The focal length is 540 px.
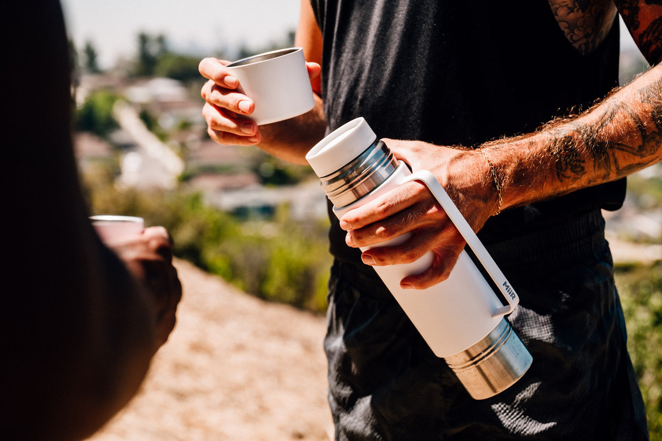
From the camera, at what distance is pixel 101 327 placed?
65 cm

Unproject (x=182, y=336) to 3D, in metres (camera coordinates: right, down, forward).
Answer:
(-1.70, 1.33, 6.22)

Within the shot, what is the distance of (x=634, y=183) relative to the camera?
2264 inches

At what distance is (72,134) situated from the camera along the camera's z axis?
0.62 meters

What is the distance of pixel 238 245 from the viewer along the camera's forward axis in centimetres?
1157

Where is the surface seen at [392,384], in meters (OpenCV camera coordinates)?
(0.17, 0.45, 1.50)

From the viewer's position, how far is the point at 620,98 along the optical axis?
1179 millimetres

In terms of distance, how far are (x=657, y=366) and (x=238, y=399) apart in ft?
11.9

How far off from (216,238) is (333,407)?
1140 cm

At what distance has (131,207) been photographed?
11734mm

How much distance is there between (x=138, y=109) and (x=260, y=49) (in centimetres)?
1896

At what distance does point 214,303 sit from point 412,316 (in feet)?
23.2

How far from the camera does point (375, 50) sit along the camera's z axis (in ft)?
4.80

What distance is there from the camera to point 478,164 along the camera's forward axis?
1.10m

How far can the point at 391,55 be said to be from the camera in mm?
1441

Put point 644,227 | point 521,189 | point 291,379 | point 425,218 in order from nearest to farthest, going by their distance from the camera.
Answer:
point 425,218 < point 521,189 < point 291,379 < point 644,227

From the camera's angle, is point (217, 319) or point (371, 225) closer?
point (371, 225)

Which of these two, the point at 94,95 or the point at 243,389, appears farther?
the point at 94,95

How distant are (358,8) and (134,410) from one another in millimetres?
4100

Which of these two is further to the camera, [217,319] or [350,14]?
[217,319]

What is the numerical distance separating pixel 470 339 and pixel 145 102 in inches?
3337

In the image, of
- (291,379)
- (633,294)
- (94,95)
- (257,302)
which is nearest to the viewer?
(633,294)

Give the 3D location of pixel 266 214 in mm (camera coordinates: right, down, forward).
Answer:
(-5354, -512, 44812)
